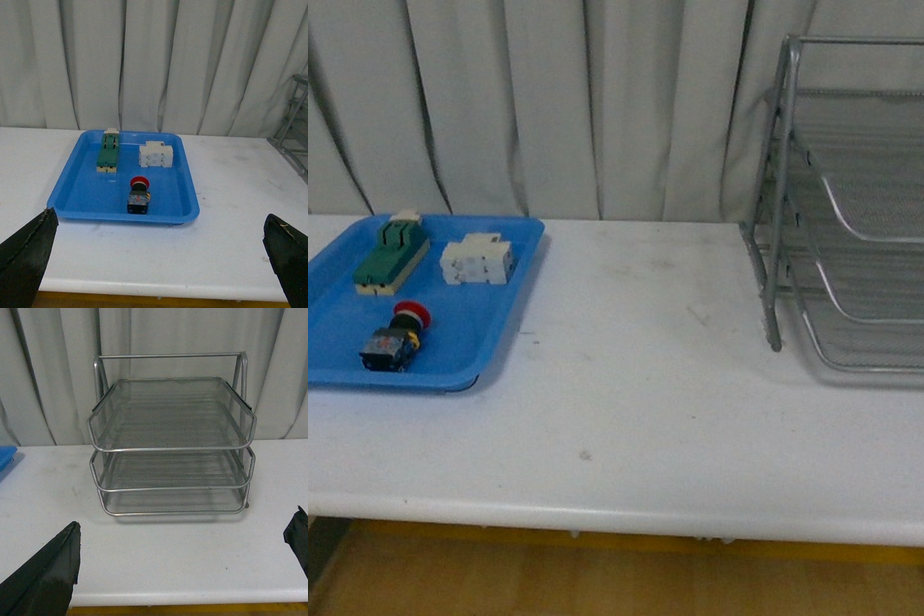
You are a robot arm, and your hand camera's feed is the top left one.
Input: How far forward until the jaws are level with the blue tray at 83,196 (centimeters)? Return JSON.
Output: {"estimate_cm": 32.5}
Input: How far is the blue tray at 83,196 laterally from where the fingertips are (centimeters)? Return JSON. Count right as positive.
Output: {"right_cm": -10.8}
